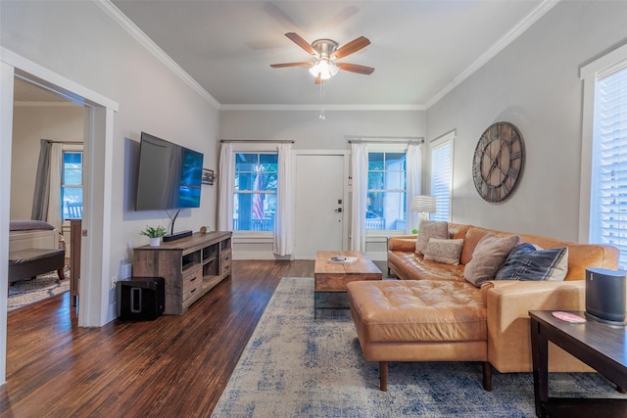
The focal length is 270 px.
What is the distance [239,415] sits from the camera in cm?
142

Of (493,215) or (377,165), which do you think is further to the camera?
(377,165)

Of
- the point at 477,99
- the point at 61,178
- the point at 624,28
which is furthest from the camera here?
the point at 61,178

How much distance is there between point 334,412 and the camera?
144 cm

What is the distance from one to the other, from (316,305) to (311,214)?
2.55 metres

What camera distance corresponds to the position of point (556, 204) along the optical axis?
227cm

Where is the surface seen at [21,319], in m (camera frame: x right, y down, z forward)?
(-2.70, 1.02, 2.51)

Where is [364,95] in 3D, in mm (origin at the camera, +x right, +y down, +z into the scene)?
(864, -1909, 4570)

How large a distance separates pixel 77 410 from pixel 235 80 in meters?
3.99

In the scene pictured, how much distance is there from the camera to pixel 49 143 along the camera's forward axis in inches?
185

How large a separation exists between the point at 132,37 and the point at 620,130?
4.22 metres

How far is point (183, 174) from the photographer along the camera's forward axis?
3576 millimetres

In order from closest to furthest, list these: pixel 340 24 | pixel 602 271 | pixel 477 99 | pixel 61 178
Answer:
pixel 602 271, pixel 340 24, pixel 477 99, pixel 61 178

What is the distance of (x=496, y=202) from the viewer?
121 inches

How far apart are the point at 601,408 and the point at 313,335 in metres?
1.72

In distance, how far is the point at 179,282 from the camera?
2713 mm

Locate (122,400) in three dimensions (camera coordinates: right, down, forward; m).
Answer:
(-1.07, 1.08, 1.53)

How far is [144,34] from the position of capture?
290 cm

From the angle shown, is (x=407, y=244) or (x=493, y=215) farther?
(x=407, y=244)

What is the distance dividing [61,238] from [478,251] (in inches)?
222

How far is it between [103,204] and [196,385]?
1.82m

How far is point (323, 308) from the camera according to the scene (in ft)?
9.40

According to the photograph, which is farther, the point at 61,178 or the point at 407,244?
the point at 61,178
